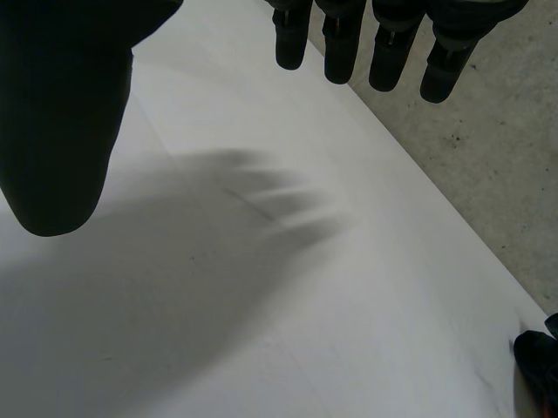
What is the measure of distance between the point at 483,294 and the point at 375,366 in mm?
262

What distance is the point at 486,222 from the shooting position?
575 millimetres

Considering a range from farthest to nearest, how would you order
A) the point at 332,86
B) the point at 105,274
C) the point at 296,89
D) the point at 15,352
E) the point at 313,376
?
1. the point at 332,86
2. the point at 296,89
3. the point at 313,376
4. the point at 105,274
5. the point at 15,352

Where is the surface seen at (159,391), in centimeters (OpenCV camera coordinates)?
(-3.8, 6.0, 11.0)

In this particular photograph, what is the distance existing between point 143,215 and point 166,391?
0.238ft

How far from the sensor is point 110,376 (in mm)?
105

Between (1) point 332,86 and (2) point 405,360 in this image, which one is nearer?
(2) point 405,360

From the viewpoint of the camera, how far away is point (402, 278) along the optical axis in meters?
0.27

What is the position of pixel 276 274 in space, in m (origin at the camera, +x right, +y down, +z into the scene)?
(0.000, 0.036, 0.179)

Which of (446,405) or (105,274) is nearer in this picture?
(105,274)

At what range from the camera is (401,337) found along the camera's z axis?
0.22m

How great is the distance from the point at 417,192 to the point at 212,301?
0.41 metres

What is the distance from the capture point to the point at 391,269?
0.27 meters

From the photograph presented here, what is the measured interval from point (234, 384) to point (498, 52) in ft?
2.08

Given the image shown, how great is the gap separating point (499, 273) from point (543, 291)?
106 mm

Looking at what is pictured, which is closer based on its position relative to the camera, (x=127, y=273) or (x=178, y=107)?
(x=127, y=273)

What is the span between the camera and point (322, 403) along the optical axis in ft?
0.48

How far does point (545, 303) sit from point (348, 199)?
46.9 cm

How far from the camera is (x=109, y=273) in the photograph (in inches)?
4.92

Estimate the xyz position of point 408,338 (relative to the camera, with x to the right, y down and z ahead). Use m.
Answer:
(0.086, 0.086, 0.221)

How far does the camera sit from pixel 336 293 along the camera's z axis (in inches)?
7.95

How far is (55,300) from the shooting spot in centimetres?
10.9

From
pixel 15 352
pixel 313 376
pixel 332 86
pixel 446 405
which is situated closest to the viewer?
pixel 15 352
